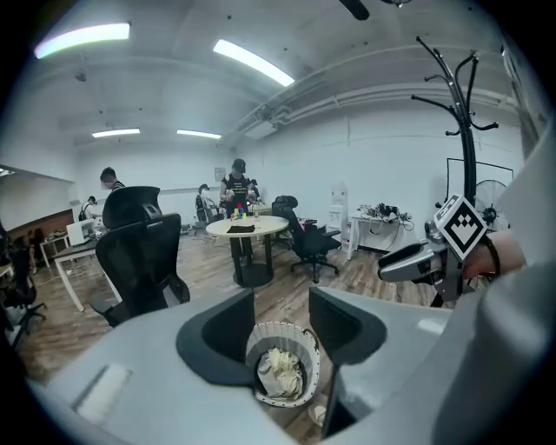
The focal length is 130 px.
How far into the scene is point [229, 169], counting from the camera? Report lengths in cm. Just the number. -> 473.9
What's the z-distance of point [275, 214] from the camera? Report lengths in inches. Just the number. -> 112.5
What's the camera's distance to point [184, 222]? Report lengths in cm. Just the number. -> 387.6
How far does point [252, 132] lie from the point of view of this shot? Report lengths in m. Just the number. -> 3.090
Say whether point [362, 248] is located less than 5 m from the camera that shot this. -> yes
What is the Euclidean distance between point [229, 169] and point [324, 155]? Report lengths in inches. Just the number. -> 147.0
